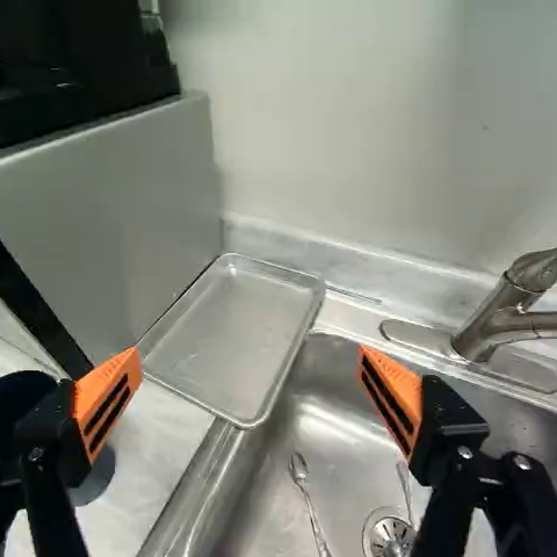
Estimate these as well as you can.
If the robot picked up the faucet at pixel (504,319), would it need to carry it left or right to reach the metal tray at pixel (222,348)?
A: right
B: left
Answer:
B
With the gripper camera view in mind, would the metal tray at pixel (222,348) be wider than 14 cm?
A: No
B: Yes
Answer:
B
